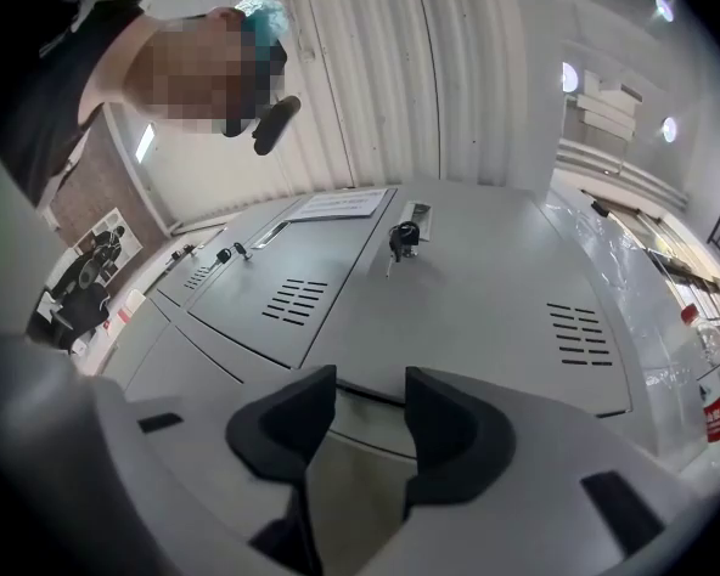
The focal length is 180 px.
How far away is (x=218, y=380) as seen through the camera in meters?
0.154

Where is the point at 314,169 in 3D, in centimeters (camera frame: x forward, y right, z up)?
(149.6, -43.3, 109.3)

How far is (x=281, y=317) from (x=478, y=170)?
157.5 centimetres

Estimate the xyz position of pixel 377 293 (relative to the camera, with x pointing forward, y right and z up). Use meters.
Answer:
(0.192, 0.018, -0.006)

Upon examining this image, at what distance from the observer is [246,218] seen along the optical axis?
0.525 m

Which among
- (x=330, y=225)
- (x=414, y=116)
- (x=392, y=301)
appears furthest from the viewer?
(x=414, y=116)

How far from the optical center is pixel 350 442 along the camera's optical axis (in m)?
0.103

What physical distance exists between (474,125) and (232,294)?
5.165 ft

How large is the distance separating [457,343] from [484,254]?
0.126 meters

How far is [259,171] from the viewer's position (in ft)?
5.456

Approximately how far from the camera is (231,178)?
5.969 ft

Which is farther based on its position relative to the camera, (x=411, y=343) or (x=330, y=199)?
(x=330, y=199)

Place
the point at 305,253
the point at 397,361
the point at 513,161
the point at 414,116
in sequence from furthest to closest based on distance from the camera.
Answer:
the point at 414,116
the point at 513,161
the point at 305,253
the point at 397,361

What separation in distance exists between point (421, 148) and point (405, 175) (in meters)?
0.245

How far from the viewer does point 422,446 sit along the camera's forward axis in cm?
6.9

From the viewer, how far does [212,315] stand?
228 mm

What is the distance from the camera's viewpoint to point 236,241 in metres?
0.402

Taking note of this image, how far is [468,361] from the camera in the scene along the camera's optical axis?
0.401ft

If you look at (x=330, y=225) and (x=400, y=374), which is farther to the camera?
(x=330, y=225)

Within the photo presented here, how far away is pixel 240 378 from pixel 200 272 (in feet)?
1.073

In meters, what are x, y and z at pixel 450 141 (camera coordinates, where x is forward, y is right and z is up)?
(0.989, 0.632, 1.033)

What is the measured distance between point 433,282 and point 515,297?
0.085m

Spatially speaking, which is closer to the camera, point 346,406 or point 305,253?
point 346,406
